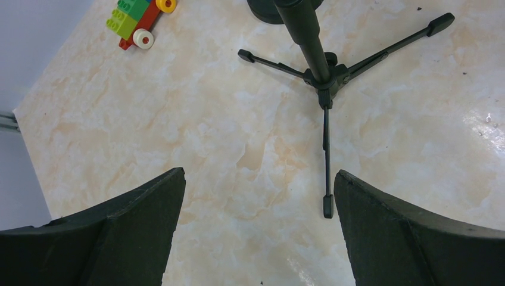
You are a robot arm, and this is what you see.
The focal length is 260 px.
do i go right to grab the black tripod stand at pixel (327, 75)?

yes

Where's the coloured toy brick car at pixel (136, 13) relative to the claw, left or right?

left

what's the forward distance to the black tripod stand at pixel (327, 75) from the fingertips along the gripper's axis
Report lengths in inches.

4.0 inches

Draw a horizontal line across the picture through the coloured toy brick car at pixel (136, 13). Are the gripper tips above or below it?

below

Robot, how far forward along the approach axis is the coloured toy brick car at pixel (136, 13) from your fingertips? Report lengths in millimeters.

298 millimeters

